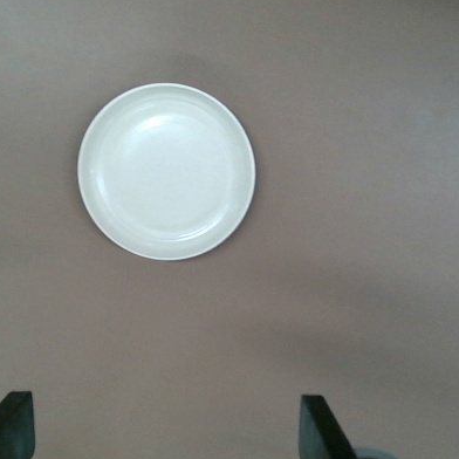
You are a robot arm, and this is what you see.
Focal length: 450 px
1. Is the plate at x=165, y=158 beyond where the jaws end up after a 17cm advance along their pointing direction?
yes
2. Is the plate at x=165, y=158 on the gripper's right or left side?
Looks like left.
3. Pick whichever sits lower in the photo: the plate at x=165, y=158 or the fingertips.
In the photo, the fingertips appear lower than the plate at x=165, y=158.
